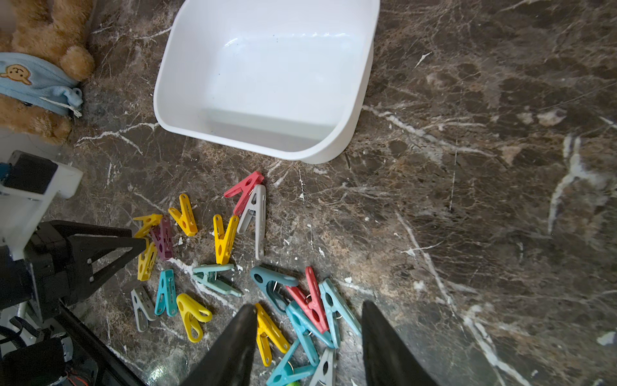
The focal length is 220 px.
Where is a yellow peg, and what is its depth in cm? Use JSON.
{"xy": [193, 312], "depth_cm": 25.9}
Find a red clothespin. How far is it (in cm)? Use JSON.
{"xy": [245, 187], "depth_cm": 25.6}
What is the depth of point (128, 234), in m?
0.311
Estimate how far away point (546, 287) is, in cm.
15.8
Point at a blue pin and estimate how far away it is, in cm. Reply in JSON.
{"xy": [165, 294], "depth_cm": 28.7}
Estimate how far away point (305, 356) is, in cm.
22.0
